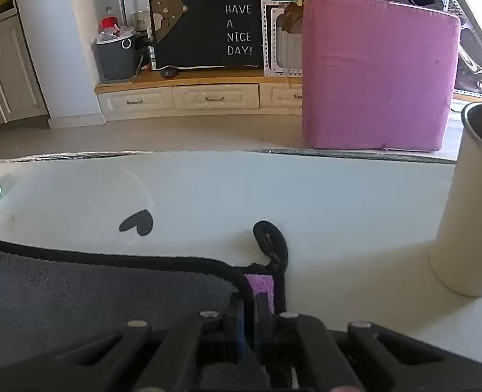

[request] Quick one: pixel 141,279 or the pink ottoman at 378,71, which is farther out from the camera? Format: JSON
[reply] {"estimate": "pink ottoman at 378,71"}
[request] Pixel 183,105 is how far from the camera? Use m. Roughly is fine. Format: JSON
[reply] {"estimate_m": 1.8}
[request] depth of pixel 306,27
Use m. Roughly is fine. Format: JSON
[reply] {"estimate_m": 1.3}
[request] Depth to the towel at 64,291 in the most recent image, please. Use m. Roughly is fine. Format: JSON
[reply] {"estimate_m": 0.2}
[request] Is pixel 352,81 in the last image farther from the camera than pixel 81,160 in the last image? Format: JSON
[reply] {"estimate": true}
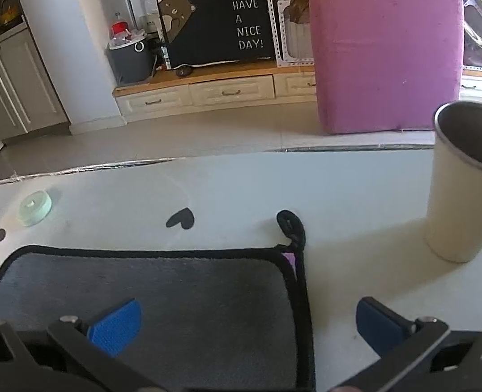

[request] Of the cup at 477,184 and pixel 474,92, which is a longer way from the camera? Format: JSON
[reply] {"estimate": "pixel 474,92"}
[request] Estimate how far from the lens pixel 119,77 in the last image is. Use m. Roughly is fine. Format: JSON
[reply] {"estimate_m": 1.9}
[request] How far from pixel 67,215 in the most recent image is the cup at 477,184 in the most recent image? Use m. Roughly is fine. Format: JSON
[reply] {"estimate_m": 0.4}
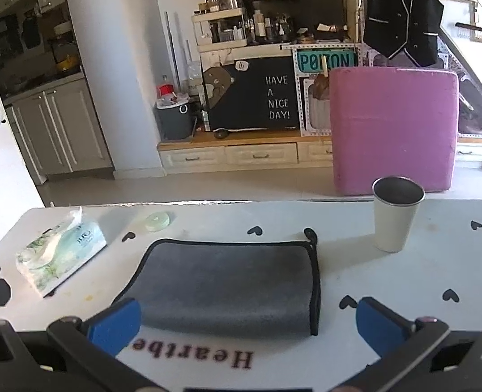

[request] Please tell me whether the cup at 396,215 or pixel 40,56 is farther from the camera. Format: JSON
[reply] {"estimate": "pixel 40,56"}
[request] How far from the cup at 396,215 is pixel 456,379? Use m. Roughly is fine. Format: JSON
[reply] {"estimate_m": 0.4}
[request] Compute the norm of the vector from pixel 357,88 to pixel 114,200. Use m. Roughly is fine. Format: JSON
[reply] {"estimate_m": 1.8}
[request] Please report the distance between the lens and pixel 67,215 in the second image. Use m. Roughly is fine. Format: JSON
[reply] {"estimate_m": 0.3}
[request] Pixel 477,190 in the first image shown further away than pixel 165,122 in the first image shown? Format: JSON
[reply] {"estimate": false}
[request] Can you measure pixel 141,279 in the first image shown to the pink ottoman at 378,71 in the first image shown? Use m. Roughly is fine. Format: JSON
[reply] {"estimate_m": 1.5}
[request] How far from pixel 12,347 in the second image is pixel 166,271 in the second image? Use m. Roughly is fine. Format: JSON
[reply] {"estimate_m": 0.2}
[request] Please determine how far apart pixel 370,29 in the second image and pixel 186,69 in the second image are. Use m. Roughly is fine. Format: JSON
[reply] {"estimate_m": 1.0}
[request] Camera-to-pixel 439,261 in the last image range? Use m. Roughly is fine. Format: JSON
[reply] {"estimate_m": 0.5}
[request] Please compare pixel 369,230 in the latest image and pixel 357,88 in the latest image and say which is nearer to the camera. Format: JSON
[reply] {"estimate": "pixel 369,230 in the latest image"}
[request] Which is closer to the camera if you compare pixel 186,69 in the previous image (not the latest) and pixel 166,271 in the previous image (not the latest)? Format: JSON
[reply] {"estimate": "pixel 166,271 in the previous image (not the latest)"}
